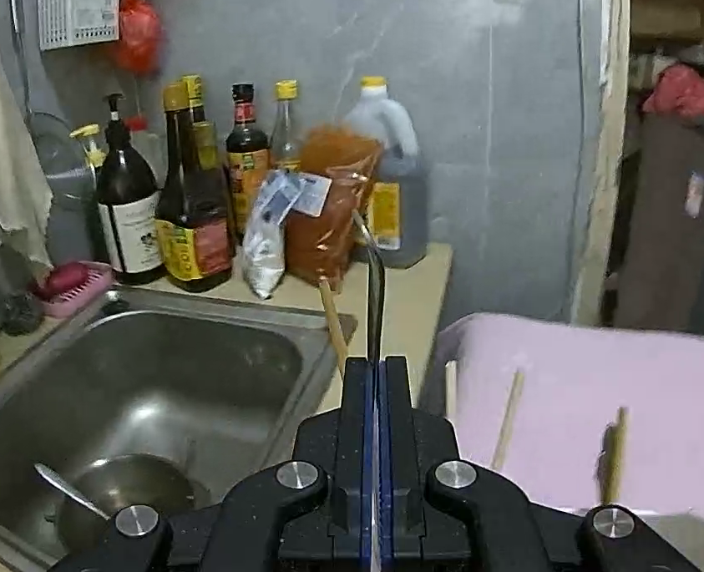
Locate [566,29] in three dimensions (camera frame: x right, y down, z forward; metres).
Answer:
(0.289, -0.341, 0.584)

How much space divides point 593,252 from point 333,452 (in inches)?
29.26

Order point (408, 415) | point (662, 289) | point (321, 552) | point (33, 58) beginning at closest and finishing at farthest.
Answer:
point (321, 552) < point (408, 415) < point (33, 58) < point (662, 289)

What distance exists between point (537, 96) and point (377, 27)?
242 mm

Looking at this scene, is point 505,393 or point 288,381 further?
point 288,381

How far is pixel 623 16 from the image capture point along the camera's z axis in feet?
1.86

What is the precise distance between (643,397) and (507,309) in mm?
380

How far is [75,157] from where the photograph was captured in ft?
2.15

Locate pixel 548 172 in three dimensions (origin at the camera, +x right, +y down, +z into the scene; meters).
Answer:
(0.281, -0.160, 0.685)

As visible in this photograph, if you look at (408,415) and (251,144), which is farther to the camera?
(251,144)

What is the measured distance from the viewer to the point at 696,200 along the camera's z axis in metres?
1.03

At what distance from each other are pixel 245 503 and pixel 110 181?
656 millimetres

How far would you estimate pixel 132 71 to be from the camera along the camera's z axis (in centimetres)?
70.0

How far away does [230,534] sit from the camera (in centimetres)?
6.7

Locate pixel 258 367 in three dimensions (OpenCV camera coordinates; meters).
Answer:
(-0.112, 0.099, 0.607)

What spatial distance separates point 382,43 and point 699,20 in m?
1.67

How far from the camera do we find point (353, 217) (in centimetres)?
64.3

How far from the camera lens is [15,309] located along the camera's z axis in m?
0.56

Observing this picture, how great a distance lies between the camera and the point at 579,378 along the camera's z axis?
0.47 m

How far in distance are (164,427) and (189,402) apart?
0.05 metres

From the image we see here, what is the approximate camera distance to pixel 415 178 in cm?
66.2

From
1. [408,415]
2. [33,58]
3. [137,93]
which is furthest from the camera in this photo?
[137,93]

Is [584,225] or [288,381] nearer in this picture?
[288,381]
